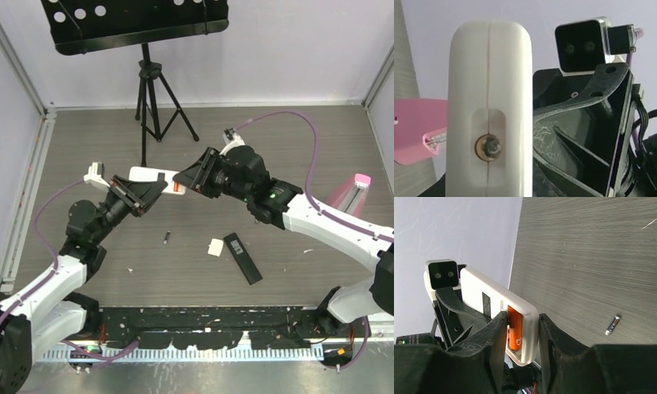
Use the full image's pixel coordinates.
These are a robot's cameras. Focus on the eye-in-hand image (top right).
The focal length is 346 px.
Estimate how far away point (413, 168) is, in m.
0.696
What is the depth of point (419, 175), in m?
0.720
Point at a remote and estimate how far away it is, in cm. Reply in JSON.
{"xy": [490, 85], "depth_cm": 7.2}
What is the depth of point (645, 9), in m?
0.804
